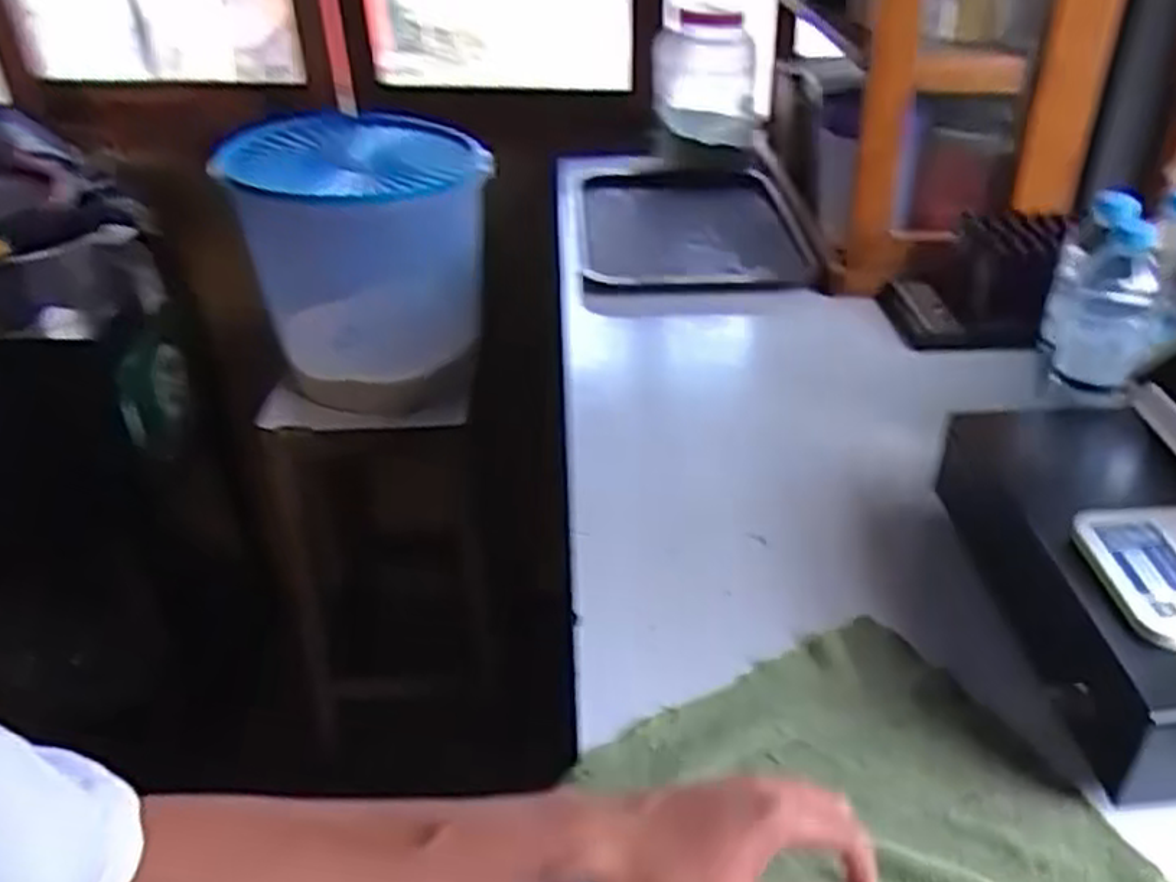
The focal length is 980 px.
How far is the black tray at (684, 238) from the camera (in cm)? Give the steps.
Edges: (580, 260), (818, 260)
Real size ≈ 31.8 cm
Apparent size = 818 − 580 = 238 px
Depth = focal length × real size / apparent size = 980 × 31.8 / 238 = 130.9 cm
